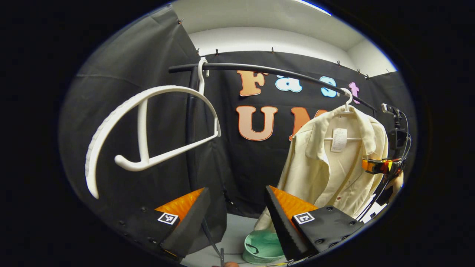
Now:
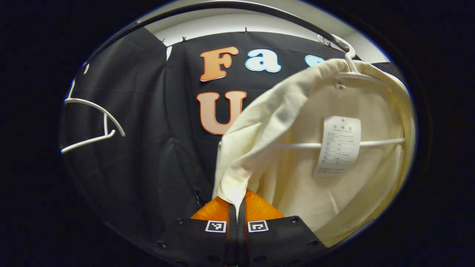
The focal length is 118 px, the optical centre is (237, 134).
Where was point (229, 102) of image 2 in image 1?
[263, 115]
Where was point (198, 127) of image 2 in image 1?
[235, 134]
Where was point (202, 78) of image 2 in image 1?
[241, 93]
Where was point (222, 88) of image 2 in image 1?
[258, 103]
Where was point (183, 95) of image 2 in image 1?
[220, 106]
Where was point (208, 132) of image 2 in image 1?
[244, 138]
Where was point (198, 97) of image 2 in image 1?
[237, 109]
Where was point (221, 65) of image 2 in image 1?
[256, 83]
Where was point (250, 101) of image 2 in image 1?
[280, 115]
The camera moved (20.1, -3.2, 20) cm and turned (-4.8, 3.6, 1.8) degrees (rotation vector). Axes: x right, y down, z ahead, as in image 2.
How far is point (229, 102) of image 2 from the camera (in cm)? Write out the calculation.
Match in image 1: (263, 115)
Lens distortion: too large to triangulate
Estimated depth ≈ 72.7 cm
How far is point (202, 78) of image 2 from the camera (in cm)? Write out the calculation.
Match in image 1: (241, 93)
Lens distortion: too large to triangulate
Estimated depth ≈ 72.3 cm
